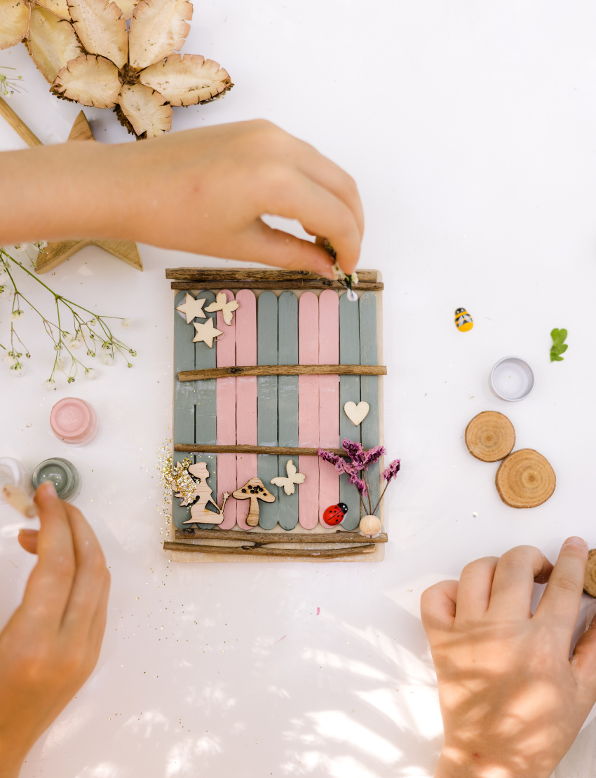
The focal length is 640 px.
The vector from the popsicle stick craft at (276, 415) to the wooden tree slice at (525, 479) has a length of 12.4 cm.
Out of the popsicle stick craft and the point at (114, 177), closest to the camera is the point at (114, 177).
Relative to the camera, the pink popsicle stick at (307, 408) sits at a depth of 30.8 cm.
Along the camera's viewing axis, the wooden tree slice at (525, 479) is 31.1 cm out.
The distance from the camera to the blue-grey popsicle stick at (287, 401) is 30.9 cm.
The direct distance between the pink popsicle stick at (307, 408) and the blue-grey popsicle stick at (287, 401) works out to 1.0 cm.
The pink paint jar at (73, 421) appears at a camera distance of 30.5 cm.
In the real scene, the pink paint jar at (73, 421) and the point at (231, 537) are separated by 9.3 cm, point to point.
